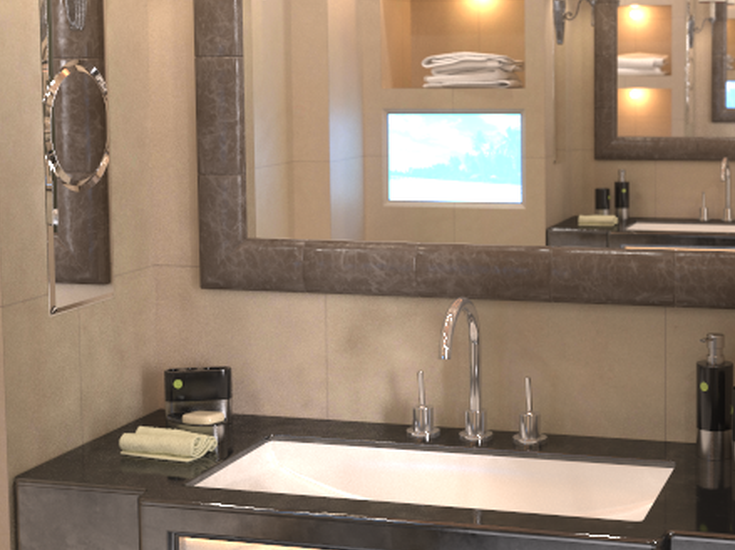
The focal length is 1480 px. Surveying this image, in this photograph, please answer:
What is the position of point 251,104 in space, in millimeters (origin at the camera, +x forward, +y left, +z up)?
(2781, 214, 319)

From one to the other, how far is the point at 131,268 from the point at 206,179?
22cm

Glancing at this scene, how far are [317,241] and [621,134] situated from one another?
61cm

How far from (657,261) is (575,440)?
0.35m

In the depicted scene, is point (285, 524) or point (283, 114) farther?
point (283, 114)

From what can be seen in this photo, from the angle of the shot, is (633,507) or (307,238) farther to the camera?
(307,238)

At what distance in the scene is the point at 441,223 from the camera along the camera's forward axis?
8.80 ft

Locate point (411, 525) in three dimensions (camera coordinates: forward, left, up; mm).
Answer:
(2211, -66, -367)

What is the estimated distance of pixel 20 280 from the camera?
98.7 inches

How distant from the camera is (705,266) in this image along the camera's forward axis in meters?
2.50

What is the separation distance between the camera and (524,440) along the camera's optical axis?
2601mm

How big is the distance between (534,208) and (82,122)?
0.81 metres

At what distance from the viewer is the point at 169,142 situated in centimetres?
287

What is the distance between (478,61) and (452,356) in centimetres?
54

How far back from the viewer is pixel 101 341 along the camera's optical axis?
108 inches

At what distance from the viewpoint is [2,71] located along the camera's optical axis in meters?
2.43

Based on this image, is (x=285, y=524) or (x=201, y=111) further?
(x=201, y=111)

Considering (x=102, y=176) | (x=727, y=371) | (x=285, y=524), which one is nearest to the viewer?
(x=285, y=524)

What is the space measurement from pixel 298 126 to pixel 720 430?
94cm

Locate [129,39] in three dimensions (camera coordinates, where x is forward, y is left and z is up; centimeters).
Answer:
(279, 44, 44)

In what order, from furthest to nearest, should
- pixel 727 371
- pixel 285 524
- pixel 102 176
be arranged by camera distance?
pixel 102 176
pixel 727 371
pixel 285 524

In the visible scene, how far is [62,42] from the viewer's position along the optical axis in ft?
8.45

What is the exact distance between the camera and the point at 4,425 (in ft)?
8.17
